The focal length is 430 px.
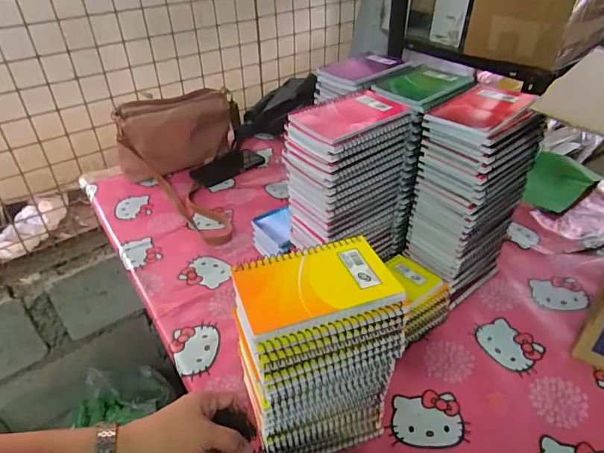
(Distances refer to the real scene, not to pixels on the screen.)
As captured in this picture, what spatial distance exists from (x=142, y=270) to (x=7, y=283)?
48.4 centimetres

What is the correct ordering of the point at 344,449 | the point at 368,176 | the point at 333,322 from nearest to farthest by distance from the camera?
1. the point at 333,322
2. the point at 344,449
3. the point at 368,176

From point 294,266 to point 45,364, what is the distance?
0.96 m

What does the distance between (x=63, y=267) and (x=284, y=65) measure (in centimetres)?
75.7

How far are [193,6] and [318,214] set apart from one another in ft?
2.20

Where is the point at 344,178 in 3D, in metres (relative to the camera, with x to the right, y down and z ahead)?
(0.050, -0.056, 0.501)

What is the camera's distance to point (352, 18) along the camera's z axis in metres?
1.24

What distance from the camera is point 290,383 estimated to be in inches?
13.94

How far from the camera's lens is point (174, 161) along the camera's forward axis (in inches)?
36.37

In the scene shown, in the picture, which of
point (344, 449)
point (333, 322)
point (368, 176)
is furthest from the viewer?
point (368, 176)

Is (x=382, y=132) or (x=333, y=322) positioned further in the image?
(x=382, y=132)

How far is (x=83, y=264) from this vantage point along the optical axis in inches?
41.01

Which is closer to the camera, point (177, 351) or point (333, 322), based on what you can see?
point (333, 322)

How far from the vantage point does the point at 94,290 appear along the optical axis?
3.493 feet

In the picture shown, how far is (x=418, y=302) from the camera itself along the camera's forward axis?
57.7cm

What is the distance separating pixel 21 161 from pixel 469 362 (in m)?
0.91

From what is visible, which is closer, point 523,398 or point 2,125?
point 523,398

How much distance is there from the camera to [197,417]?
40.8cm

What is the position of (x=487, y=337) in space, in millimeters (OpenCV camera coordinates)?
(255, 152, 590)

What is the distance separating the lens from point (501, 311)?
2.053 ft

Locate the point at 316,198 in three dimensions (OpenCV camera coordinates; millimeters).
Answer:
(18, -34, 526)

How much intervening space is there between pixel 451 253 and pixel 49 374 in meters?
1.01

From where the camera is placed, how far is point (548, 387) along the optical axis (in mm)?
533
